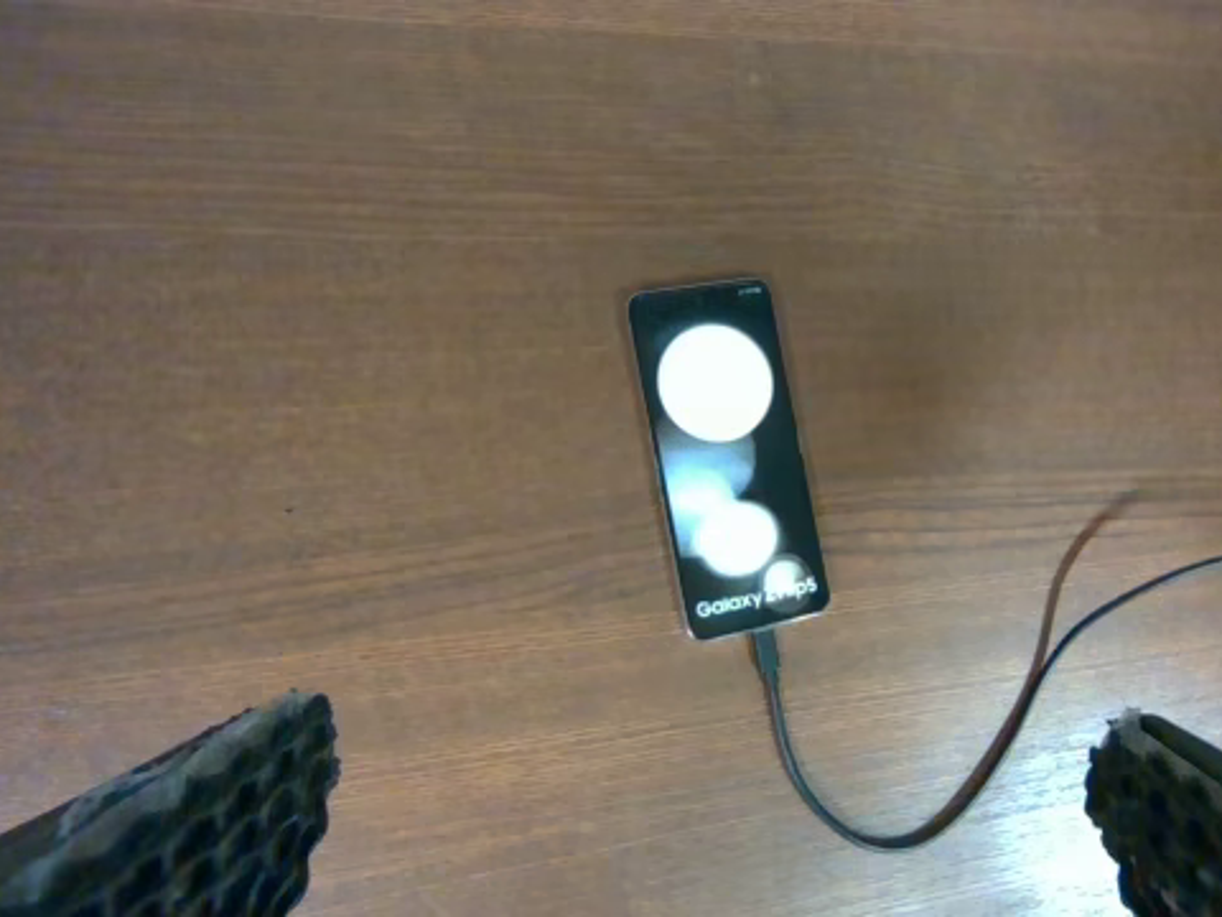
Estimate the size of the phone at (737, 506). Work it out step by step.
True span ≈ 16.6 cm
Edges: (696, 287), (760, 627)
Span in the image = √((760 − 696)² + (627 − 287)²) = 346 px
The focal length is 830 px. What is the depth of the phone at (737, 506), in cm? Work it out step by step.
Distance from the camera = focal length × true span / span in the image = 830 × 16.6 / 346 = 39.8 cm
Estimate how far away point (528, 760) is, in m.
0.367
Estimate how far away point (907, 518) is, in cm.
42.3
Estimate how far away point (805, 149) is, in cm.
43.2
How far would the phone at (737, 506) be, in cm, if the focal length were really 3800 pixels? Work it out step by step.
Distance from the camera = focal length × true span / span in the image = 3800 × 16.6 / 346 = 182.3 cm
